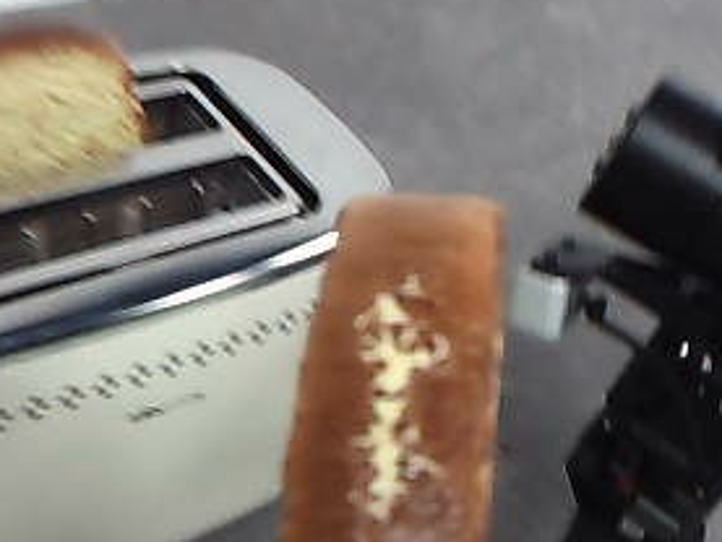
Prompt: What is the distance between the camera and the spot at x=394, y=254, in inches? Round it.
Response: 4 inches

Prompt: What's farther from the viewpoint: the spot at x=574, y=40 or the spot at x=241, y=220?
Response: the spot at x=574, y=40

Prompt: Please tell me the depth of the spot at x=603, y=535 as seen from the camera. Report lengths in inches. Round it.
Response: 19 inches

